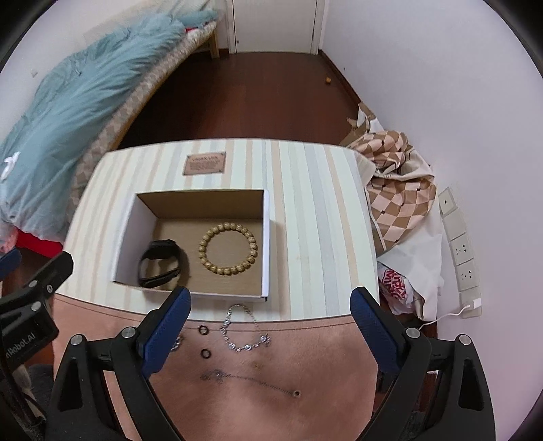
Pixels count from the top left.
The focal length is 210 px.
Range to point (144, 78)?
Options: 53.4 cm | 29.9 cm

53.4 cm

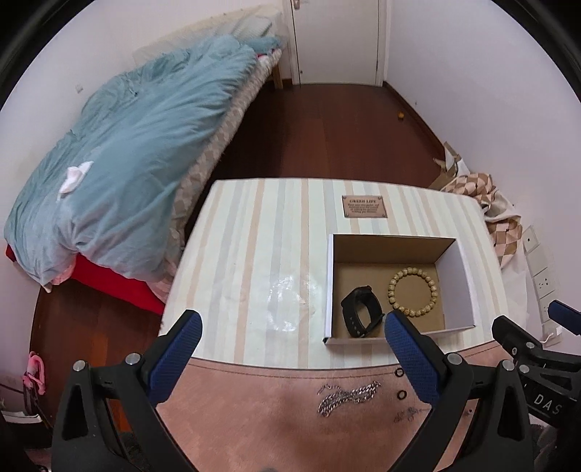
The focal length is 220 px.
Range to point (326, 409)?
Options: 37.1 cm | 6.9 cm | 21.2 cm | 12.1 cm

21.2 cm

